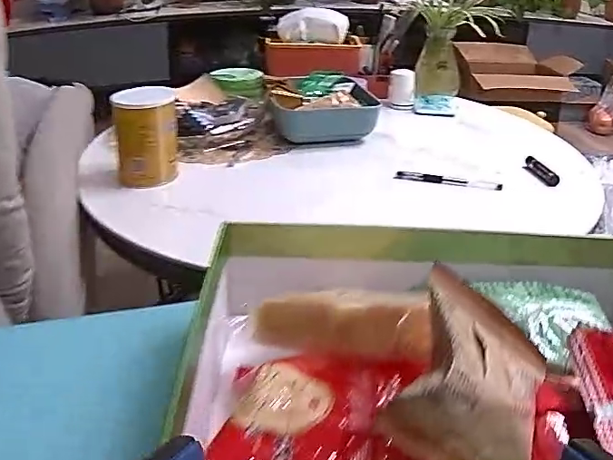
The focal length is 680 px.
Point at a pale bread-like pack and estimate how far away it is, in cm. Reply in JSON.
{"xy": [334, 318], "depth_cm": 32.6}
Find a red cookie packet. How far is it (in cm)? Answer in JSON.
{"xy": [306, 418], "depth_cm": 28.2}
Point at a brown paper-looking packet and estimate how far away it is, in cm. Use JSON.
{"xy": [470, 391], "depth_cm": 25.0}
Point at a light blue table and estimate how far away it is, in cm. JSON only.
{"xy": [16, 391], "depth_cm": 35.4}
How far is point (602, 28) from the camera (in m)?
2.556
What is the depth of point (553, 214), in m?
0.851
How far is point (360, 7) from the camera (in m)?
2.278
